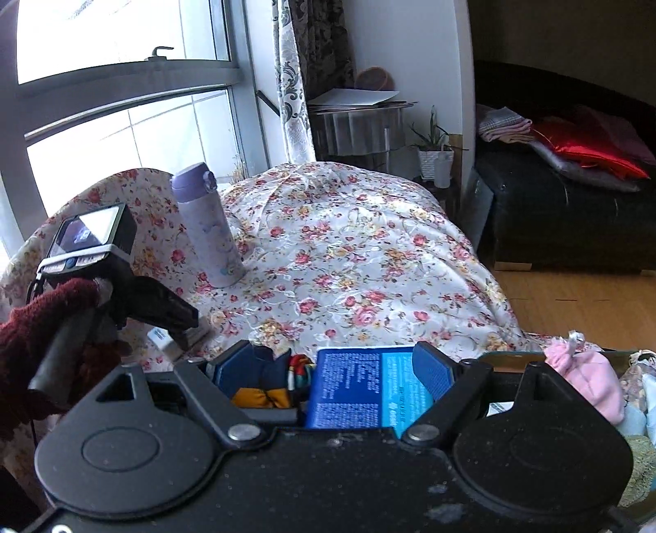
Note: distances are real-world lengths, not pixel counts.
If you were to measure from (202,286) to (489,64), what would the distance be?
2.236 metres

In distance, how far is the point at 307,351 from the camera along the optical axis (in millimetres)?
318

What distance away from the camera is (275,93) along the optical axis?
3.746ft

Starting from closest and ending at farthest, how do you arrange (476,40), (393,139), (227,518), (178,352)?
1. (227,518)
2. (178,352)
3. (393,139)
4. (476,40)

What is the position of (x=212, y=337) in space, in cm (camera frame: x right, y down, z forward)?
(-15.3, 8.4, 35.2)

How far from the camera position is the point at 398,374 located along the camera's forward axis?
213 mm

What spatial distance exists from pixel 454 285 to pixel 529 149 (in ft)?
3.275

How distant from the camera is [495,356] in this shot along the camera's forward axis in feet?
0.796

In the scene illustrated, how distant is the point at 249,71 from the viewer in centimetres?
109.5

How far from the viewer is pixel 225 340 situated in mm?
345

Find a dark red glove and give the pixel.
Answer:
(45, 324)

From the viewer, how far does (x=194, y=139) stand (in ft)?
4.155

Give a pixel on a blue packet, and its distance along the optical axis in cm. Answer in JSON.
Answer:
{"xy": [361, 390], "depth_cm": 20.5}

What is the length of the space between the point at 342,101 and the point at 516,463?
97.6 cm

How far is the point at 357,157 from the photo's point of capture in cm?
90.5

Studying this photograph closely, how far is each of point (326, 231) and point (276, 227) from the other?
0.096m

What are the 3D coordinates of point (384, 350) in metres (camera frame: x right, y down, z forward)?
(0.038, 0.064, 0.234)

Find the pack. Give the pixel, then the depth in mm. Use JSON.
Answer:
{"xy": [161, 338], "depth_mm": 301}

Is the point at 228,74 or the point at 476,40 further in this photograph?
the point at 476,40

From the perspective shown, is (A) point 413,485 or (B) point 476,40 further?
(B) point 476,40
